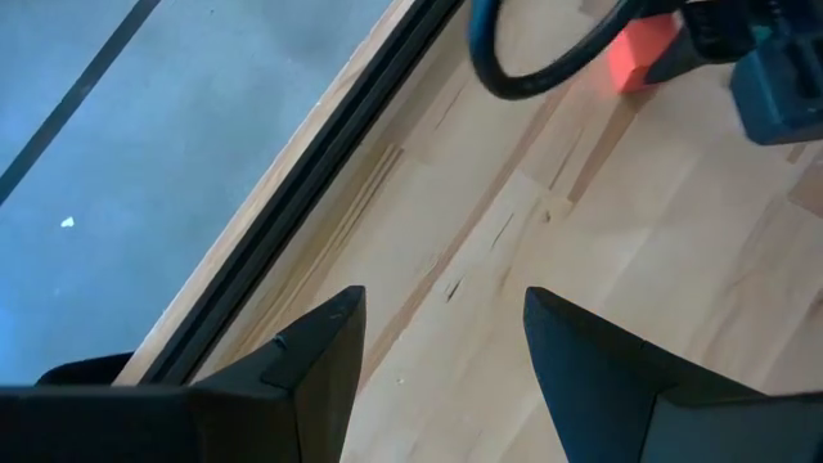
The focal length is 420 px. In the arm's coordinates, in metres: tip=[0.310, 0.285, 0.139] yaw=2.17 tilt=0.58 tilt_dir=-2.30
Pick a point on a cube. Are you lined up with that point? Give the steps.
Cube: at (639, 52)
Spot straight below the gripper: (471, 318)
Error right in the picture ~ 0.103 m
Error up in the picture ~ 0.149 m
Picture right, in the arm's axes = (cos(yaw), sin(yaw)) = (cos(2.17), sin(2.17)) = (-0.564, 0.826)
Picture up, in the arm's axes = (-sin(yaw), cos(yaw)) = (-0.826, -0.564)
Move = error right * picture right + error up * picture up = 0.103 * (-0.564, 0.826) + 0.149 * (-0.826, -0.564) = (-0.181, 0.001) m
Goal = tip + move = (0.310, 0.285) + (-0.181, 0.001) = (0.129, 0.286) m
Length of the move = sqrt((-0.181)**2 + 0.001**2) = 0.181 m
Lined up (within 0.02 m)? 0.181 >= 0.02, so no
